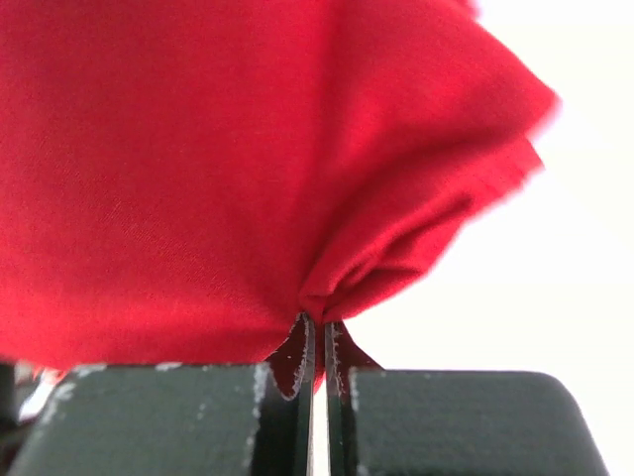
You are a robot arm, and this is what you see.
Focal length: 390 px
What's the depth to the spot at pixel (x=119, y=41) (inches)? A rough figure will do. -> 6 inches.
The spot at pixel (x=139, y=208) is how far from the camera (inches)? A rough figure will do. -> 7 inches.
Where along the depth axis is the red cloth near (x=198, y=178), counting from the camera (inches)? A rough figure will do. -> 7 inches.
For my depth test, please say which of the spot at pixel (x=323, y=28) and the spot at pixel (x=588, y=63) is the farther object. -> The spot at pixel (x=588, y=63).
